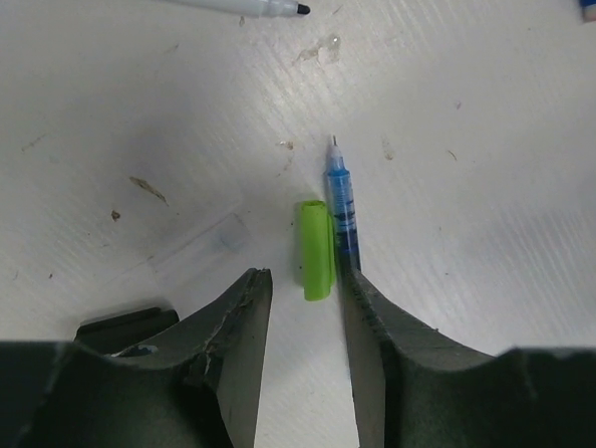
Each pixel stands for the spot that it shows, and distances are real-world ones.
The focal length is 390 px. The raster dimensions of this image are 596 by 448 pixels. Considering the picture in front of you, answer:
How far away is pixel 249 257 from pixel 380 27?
105 millimetres

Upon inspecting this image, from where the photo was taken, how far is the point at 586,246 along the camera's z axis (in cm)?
20.0

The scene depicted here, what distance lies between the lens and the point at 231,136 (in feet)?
0.495

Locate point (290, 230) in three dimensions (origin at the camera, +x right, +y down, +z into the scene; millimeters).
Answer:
(-3, 3, 167)

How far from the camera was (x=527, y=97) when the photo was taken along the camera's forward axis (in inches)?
6.68

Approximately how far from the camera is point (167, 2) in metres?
0.135

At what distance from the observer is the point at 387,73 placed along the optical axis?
0.155 meters

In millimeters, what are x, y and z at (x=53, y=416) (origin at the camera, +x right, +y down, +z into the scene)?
(-20, 16, 32)

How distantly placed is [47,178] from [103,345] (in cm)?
6.7

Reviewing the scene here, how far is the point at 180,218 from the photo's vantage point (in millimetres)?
156

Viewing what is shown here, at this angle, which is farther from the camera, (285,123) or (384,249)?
(384,249)

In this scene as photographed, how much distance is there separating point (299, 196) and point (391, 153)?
43 mm

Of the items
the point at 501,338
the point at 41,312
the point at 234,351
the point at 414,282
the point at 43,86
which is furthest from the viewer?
the point at 501,338

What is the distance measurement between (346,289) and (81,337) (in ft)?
0.348

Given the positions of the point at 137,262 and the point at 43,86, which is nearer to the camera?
the point at 43,86

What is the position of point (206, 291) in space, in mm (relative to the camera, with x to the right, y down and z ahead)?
(-39, 29, 167)

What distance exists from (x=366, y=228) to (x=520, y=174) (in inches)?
3.06

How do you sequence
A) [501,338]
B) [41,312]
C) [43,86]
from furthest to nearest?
[501,338] → [41,312] → [43,86]

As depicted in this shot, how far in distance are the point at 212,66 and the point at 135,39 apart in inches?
1.04

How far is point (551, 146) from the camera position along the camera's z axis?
0.587 feet

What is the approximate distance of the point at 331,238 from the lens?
0.548 ft

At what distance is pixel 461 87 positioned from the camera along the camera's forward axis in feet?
0.534

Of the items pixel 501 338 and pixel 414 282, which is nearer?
pixel 414 282
